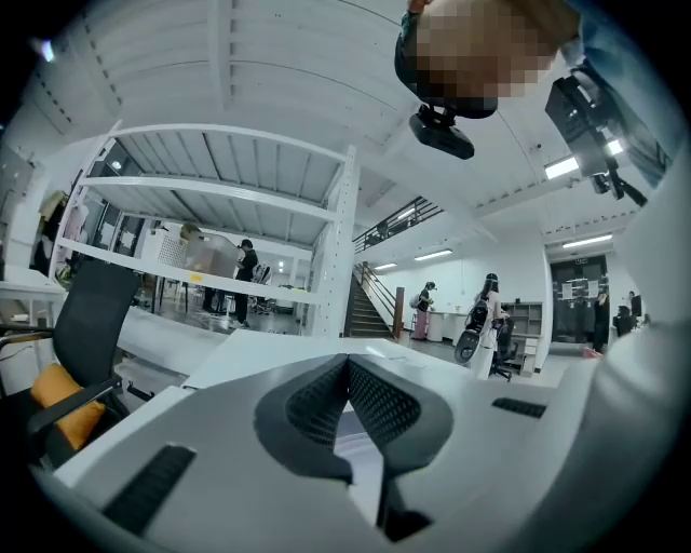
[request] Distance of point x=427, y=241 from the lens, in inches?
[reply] 157.7 in from the camera.
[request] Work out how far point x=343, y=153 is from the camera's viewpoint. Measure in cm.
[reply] Somewhere near 141.9 cm.
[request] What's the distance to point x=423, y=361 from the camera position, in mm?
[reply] 320 mm from the camera.
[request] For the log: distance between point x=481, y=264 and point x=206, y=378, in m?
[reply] I'd say 4.505 m.
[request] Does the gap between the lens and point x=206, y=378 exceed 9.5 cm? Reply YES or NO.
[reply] YES
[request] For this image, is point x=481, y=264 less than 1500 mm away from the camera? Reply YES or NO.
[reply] NO
